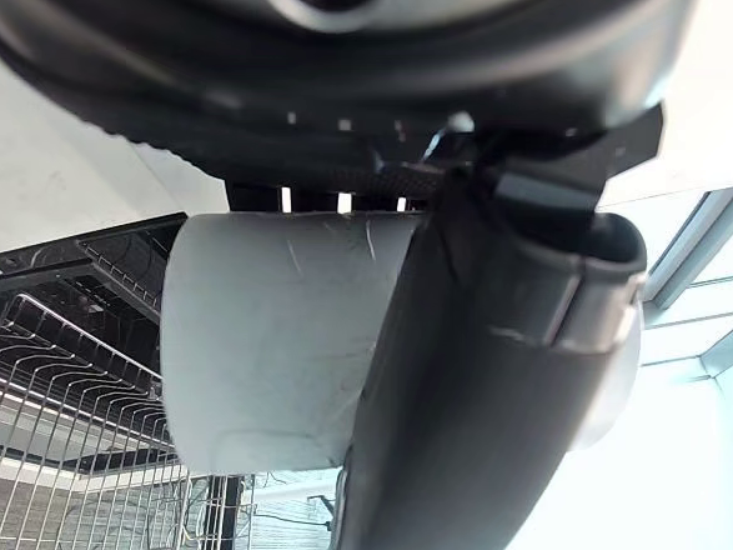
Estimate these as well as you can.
Input: The spot at pixel 341,14 and the spot at pixel 286,241: which of them is farther from the lens?
Output: The spot at pixel 286,241, by depth.
Input: Depth estimate for the spot at pixel 189,285, please.
Output: Maybe 3.4 inches.
Input: At what distance from the camera does the spot at pixel 357,229 appear?
Output: It's roughly 3.7 inches from the lens.
Input: For the spot at pixel 407,436 and the spot at pixel 164,311, whose distance to the camera is larger?
Output: The spot at pixel 164,311 is deeper.
Input: i need the depth for the spot at pixel 361,439
Output: It's roughly 2.8 inches from the lens.
Input: Tell me the distance between the spot at pixel 341,14 and the spot at pixel 361,439.
Output: Best guess: 2.6 inches.
Input: Find the real distance, not the image one, between the spot at pixel 286,241 and the spot at pixel 357,229.
Output: It's about 0.7 inches.
